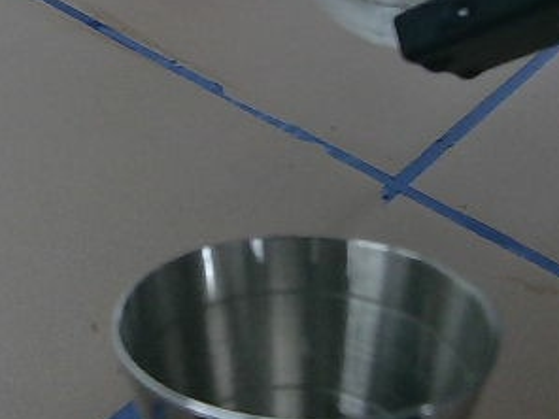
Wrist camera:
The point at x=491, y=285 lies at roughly 45.6 cm from the camera.
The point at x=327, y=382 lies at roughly 14.1 cm from the camera.
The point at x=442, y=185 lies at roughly 51.9 cm from the camera.
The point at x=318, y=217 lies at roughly 47.6 cm from the camera.
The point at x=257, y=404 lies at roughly 13.9 cm from the camera.
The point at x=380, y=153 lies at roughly 53.5 cm from the camera.
